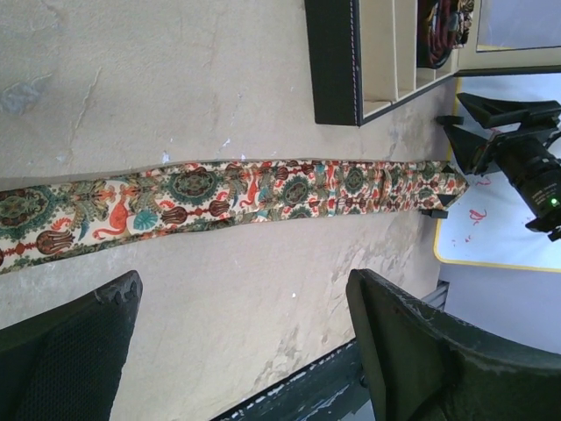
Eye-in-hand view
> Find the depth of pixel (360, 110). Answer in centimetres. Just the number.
32.9
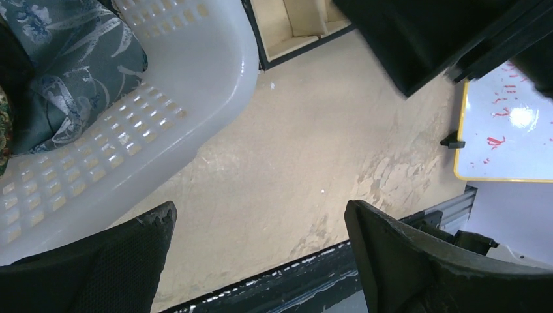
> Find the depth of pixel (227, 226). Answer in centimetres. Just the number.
30.5
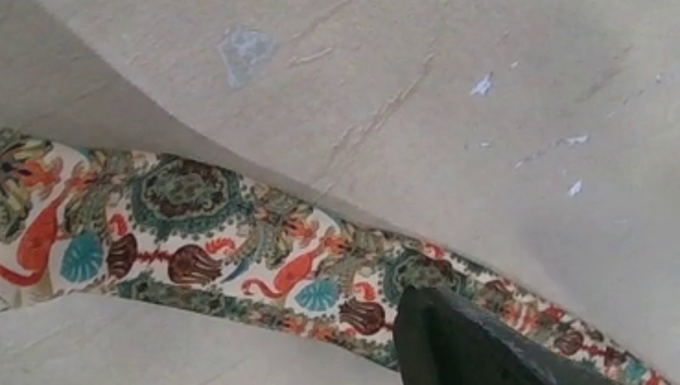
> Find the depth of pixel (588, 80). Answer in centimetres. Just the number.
28.3
